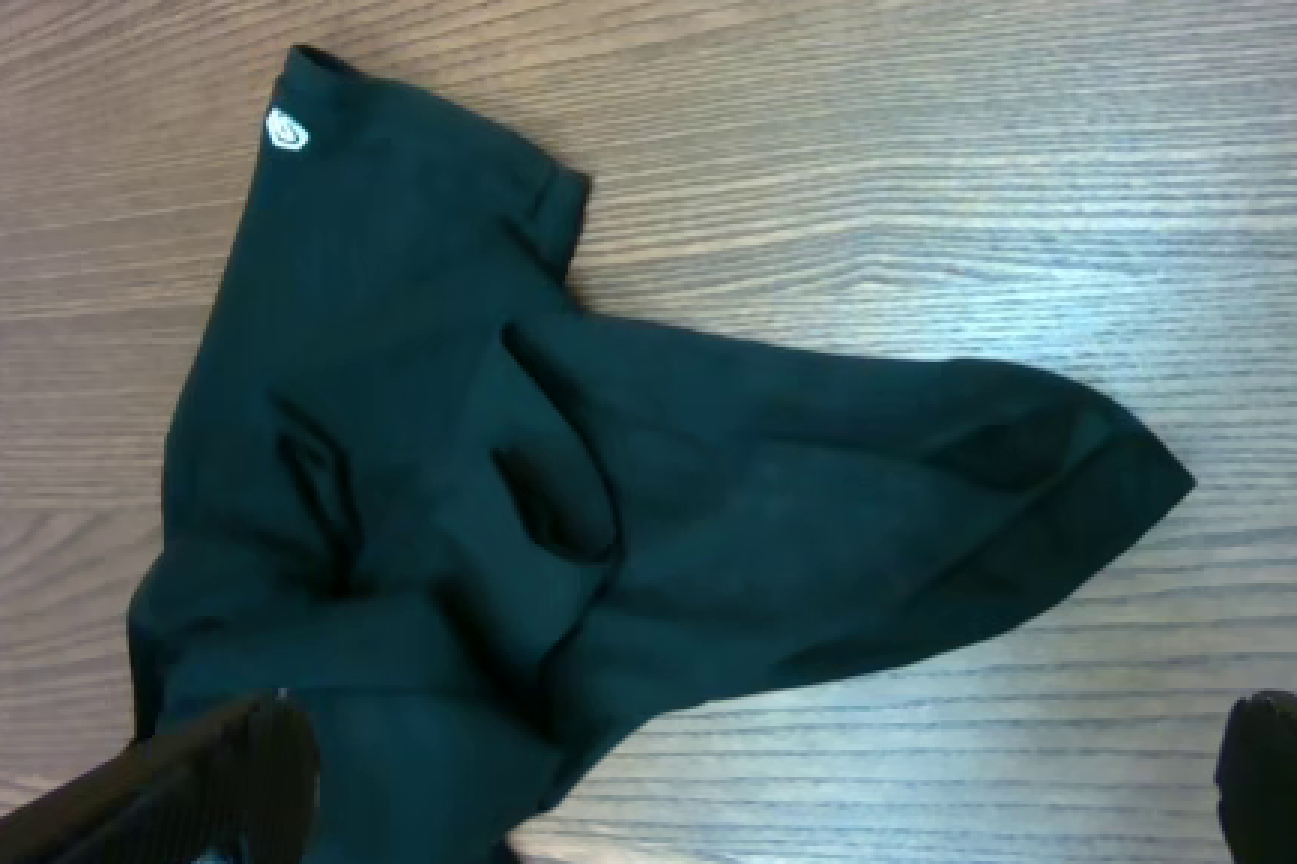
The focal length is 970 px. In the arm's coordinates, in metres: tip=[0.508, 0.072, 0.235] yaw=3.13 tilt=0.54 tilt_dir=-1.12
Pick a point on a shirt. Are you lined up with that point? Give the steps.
Shirt: at (506, 509)
Going straight down, the gripper lands at: (948, 526)
Gap right in the image ≈ -0.152 m
Gap up in the image ≈ 0.003 m
Image right, in the arm's axes = (cos(yaw), sin(yaw)) = (cos(3.13), sin(3.13)) = (-1.000, 0.012)
Image up, in the arm's axes = (-sin(yaw), cos(yaw)) = (-0.012, -1.000)
Move = gap right · image right + gap up · image up = -0.152 · (-1.000, 0.012) + 0.003 · (-0.012, -1.000) = (0.152, -0.005) m
Target = tip + move = (0.508, 0.072) + (0.152, -0.005) = (0.660, 0.067) m
Distance to move = √(0.152² + (-0.005)²) = 0.152 m
Lined up (within 0.02 m)? 0.152 ≥ 0.02, so no
